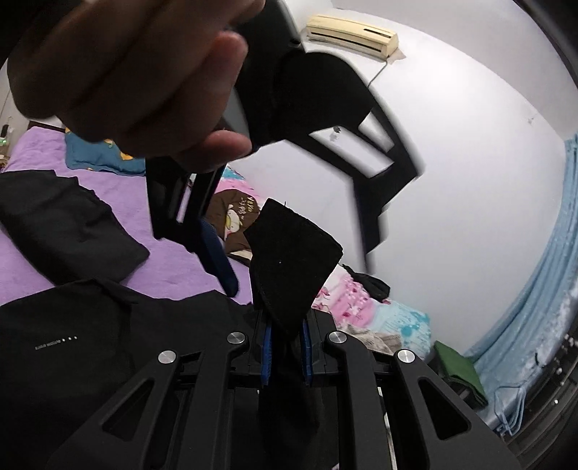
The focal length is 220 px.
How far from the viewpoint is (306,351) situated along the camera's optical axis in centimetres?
7.6

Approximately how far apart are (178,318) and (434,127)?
160.4 centimetres

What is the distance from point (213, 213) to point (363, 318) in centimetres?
87.8

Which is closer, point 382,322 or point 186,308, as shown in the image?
point 186,308

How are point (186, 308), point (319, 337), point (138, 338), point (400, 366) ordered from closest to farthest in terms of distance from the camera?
1. point (400, 366)
2. point (319, 337)
3. point (138, 338)
4. point (186, 308)

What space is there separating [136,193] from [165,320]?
65.2cm

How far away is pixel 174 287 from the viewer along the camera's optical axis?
512 millimetres

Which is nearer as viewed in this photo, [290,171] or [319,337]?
[319,337]

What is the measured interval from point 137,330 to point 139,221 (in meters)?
0.474

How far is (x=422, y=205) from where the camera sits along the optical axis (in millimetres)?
1127

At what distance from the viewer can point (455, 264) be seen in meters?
1.060

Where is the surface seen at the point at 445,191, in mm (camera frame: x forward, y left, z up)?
(1049, -966, 296)

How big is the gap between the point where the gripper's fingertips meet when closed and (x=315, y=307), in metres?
0.838

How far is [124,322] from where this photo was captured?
27.5cm

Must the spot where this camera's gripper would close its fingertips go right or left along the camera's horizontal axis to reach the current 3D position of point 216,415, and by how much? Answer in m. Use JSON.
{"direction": "left", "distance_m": 0.020}

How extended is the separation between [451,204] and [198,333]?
1396mm

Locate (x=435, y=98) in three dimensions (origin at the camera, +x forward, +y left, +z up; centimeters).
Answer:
(102.4, -103.6, 97.9)

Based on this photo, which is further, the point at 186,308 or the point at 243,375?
the point at 186,308

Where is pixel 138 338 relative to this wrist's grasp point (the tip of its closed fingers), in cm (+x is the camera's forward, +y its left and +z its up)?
(14.7, 23.6, -12.1)

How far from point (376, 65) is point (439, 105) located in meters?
0.553

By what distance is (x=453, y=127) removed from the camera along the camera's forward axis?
98.5 centimetres

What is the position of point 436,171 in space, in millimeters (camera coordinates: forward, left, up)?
(1065, -918, 421)

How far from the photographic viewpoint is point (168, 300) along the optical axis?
0.412 metres

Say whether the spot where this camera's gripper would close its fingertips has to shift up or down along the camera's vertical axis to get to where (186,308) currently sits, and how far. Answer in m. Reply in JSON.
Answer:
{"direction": "down", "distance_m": 0.109}

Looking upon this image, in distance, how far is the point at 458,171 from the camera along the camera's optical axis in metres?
0.993

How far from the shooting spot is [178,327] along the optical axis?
36.9cm

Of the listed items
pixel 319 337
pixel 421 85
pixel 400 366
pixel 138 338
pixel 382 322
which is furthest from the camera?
pixel 421 85
